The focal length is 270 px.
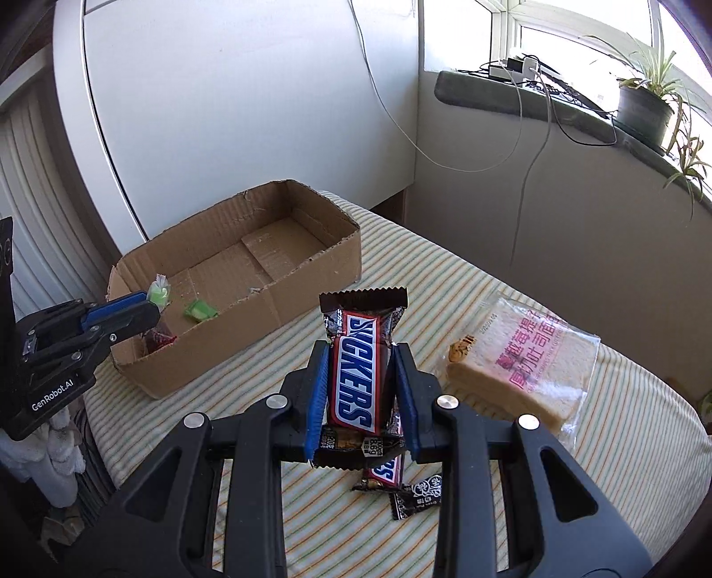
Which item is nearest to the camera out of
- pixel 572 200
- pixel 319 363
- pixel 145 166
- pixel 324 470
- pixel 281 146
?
pixel 319 363

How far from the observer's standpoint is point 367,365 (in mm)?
104

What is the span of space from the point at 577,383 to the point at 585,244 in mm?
458

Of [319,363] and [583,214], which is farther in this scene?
[583,214]

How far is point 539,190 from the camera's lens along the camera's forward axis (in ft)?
1.472

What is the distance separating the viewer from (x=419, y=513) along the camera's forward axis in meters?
0.133

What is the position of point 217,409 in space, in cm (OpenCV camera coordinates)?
(-11.6, 10.6, 18.8)

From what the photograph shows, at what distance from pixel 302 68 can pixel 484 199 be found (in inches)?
18.40

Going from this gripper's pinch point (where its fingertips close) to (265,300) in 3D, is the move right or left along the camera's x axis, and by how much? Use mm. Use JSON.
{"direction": "left", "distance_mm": 73}

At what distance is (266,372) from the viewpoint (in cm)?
21.5

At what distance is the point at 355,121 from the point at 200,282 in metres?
0.383

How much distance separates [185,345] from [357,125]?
1.509ft

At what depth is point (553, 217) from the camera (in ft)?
1.482

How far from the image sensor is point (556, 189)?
418 mm

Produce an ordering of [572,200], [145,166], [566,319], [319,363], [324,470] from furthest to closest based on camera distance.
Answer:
1. [566,319]
2. [572,200]
3. [145,166]
4. [324,470]
5. [319,363]

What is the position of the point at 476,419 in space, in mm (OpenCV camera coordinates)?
(35, 40, 67)

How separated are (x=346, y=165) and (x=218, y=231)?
0.290 metres

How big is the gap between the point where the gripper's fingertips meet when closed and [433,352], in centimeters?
11.6

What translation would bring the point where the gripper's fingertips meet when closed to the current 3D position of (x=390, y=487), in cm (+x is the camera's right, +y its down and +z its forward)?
(2.0, 9.3, 0.6)

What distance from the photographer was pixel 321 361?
0.329ft

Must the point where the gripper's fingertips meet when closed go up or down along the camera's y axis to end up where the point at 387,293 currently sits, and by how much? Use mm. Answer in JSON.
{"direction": "up", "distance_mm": 31}

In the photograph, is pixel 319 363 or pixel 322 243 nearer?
pixel 319 363

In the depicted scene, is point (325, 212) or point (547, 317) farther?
point (325, 212)

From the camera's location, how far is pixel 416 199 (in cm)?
71.4

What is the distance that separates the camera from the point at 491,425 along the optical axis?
70 millimetres

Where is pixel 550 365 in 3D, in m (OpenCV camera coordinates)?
(0.134, 0.058, 0.149)
